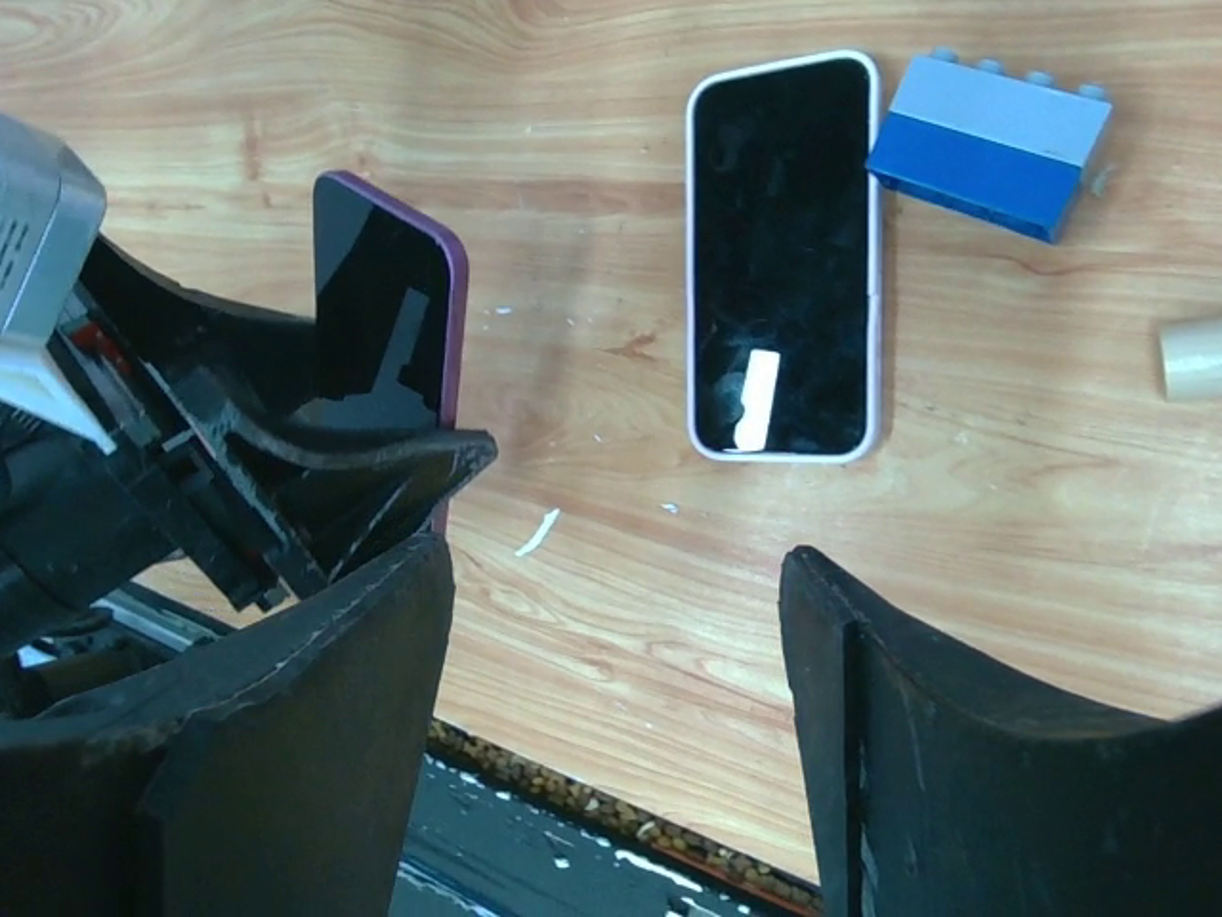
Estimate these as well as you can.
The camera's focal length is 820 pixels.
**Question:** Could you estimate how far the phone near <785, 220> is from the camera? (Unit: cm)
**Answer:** 30.9 cm, roughly.

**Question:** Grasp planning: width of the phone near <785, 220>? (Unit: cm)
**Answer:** Looks like 7.5 cm.

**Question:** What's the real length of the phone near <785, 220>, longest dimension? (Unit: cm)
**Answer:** Probably 15.0 cm.

